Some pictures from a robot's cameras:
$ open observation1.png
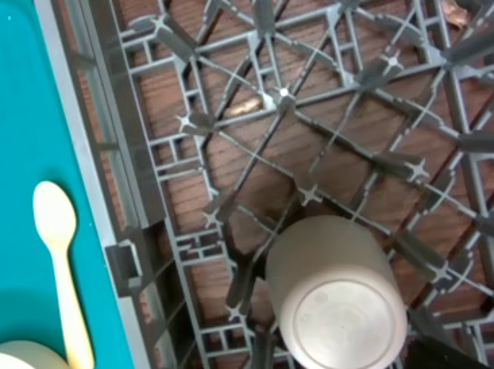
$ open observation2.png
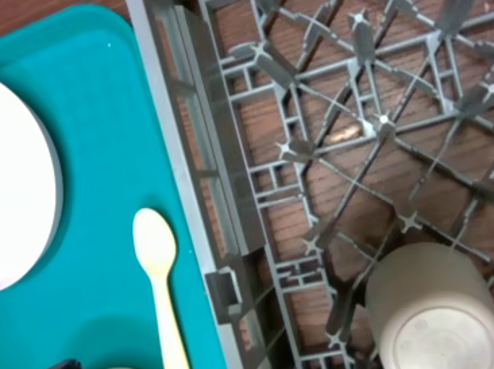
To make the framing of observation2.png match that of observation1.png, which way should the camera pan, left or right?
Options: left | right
right
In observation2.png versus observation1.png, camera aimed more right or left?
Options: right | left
left
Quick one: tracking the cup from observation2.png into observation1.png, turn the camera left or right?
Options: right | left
left
